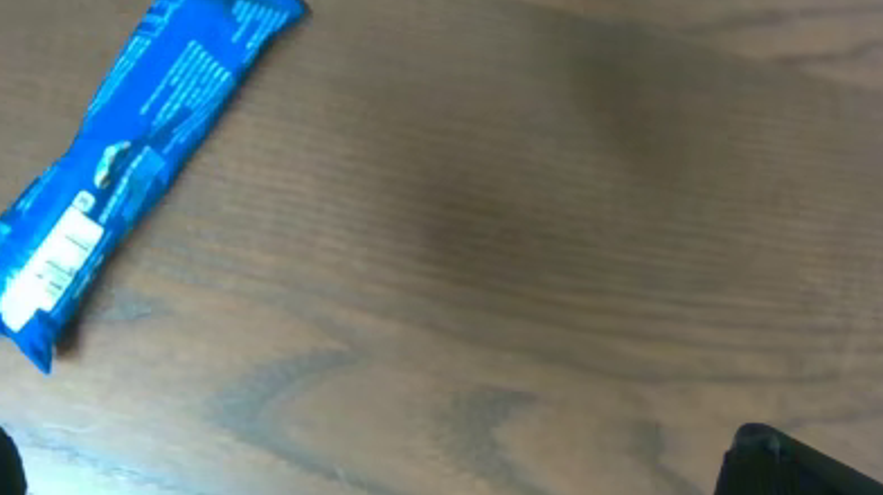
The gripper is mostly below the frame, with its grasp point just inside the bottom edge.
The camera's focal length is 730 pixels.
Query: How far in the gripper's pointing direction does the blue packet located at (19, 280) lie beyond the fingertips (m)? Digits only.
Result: 0.160
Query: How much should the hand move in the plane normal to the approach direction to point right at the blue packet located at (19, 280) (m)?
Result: left by 0.126, down by 0.060
